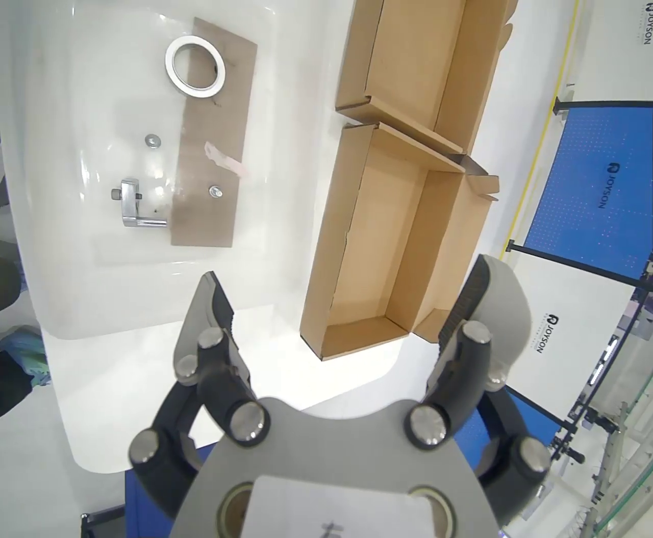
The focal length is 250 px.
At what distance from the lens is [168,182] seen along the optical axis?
233 millimetres

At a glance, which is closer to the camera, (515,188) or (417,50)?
(417,50)

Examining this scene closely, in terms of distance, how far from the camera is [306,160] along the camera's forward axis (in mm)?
316

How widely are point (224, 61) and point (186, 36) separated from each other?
36 millimetres

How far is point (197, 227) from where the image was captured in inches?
10.33

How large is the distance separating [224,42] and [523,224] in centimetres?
326.0

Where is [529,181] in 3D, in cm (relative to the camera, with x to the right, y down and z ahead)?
(205.7, -79.7, 262.3)

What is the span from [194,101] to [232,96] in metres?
0.039

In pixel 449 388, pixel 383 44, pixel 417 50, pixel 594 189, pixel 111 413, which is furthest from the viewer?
pixel 594 189

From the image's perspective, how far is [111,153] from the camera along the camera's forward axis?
19.9 centimetres

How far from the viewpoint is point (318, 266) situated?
33.4cm

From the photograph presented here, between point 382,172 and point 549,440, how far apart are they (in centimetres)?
338.6

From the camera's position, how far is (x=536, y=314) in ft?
8.251

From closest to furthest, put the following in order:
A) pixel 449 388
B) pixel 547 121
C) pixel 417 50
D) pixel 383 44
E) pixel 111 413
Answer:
pixel 449 388 < pixel 111 413 < pixel 383 44 < pixel 417 50 < pixel 547 121

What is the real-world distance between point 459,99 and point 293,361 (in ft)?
1.709

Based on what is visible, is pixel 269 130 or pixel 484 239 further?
pixel 484 239

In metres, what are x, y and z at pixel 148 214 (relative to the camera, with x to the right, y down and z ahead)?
(-0.190, -0.040, 0.231)

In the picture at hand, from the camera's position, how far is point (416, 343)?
2.291 metres

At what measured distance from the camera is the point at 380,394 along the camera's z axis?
7.263 ft

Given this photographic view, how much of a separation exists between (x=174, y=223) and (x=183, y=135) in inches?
3.49

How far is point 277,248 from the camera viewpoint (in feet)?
1.086

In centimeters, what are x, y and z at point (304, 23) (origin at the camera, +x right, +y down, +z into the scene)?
(-3.9, -25.7, 25.8)

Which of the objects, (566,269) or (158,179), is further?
(566,269)
